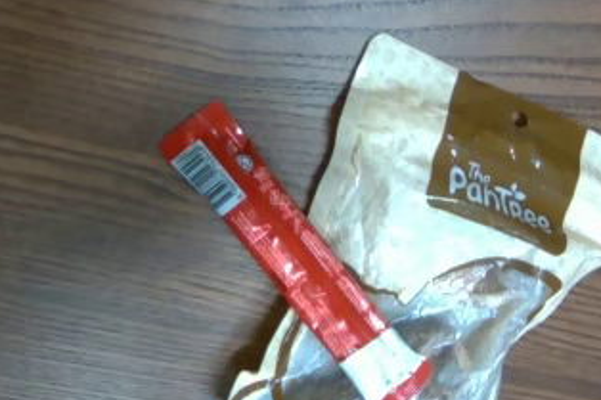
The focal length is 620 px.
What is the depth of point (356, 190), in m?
0.27
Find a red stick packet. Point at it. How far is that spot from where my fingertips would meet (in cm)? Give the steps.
Where the fingertips would meet: pixel (266, 394), depth ~ 9.5 cm
Red stick packet: pixel (207, 150), depth ~ 27.1 cm
Ahead = object depth - fingertip depth = 27.1 - 9.5 = 17.6 cm
Right of the fingertips ~ -2.8 cm
Down from the fingertips ~ -4.4 cm
Straight-line distance = sqrt(ahead**2 + right**2 + down**2) = sqrt(17.6**2 + (-2.8)**2 + (-4.4)**2) = 18.4 cm
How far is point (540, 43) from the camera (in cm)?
28.1
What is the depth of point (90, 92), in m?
0.27
